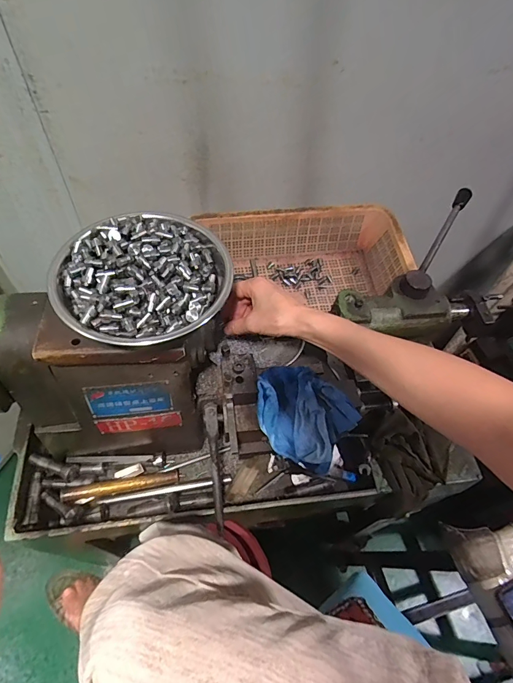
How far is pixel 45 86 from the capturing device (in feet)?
2.013

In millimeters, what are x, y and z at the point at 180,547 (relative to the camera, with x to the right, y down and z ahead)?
(-81, 220, 416)

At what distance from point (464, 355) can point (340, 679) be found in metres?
0.797

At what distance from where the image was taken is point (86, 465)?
0.589 meters

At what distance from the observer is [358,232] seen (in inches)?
31.70

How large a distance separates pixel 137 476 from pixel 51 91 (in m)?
0.622

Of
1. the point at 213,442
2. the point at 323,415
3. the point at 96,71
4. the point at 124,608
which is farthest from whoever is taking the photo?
the point at 96,71

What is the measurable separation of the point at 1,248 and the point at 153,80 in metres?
0.504

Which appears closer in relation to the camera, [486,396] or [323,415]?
[486,396]

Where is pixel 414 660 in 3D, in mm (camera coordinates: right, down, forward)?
(149, 300, 368)

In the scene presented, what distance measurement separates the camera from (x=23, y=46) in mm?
570

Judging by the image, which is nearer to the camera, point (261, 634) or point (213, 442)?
point (261, 634)

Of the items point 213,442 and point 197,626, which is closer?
point 197,626

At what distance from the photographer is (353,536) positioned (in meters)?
1.164

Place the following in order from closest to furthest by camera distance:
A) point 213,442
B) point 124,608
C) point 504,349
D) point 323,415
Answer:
point 124,608
point 323,415
point 213,442
point 504,349

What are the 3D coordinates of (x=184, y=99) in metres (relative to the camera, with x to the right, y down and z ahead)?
(-0.124, -0.416, 0.670)

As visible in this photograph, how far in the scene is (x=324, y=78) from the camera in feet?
2.230

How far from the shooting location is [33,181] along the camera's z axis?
743mm

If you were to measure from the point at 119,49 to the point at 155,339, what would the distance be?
1.711 ft

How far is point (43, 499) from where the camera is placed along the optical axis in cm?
57.0

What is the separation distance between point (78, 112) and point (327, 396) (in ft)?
2.041

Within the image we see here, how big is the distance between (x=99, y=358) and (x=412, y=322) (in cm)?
38.2

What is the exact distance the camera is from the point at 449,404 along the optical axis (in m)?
0.333
